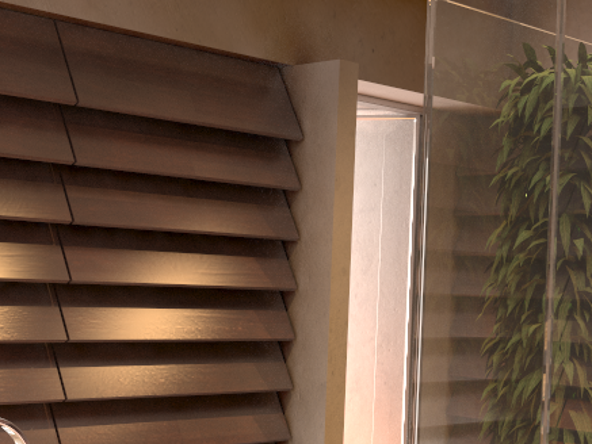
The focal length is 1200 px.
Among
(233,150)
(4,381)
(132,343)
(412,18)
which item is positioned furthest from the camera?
(412,18)

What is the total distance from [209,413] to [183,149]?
0.95 m

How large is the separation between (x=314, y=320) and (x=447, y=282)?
77.5 inches

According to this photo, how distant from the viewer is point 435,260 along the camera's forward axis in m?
2.57

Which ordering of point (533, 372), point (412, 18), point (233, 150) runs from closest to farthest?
point (533, 372) → point (233, 150) → point (412, 18)

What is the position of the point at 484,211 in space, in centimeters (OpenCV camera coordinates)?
(39, -2, 248)

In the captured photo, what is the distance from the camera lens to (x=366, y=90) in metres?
5.14

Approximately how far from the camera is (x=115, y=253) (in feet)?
13.3

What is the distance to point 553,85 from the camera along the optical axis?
7.79 feet

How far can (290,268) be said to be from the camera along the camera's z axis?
4598 mm

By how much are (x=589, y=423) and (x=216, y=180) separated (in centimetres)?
214

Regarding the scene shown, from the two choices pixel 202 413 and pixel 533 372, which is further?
pixel 202 413

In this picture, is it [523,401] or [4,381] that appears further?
[4,381]

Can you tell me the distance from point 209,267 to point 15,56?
99cm

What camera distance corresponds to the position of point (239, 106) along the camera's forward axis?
4433 mm

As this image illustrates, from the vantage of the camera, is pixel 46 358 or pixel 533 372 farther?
pixel 46 358

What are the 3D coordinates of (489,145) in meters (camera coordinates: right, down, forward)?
(0.40, -0.16, 2.48)

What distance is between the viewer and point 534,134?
2.40m

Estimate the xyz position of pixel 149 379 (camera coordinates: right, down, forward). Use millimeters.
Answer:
(-497, 539, 4123)

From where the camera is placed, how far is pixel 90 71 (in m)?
4.03

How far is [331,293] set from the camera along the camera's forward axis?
4431mm

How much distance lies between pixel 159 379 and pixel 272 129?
1.02m

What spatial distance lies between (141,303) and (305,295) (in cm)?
68
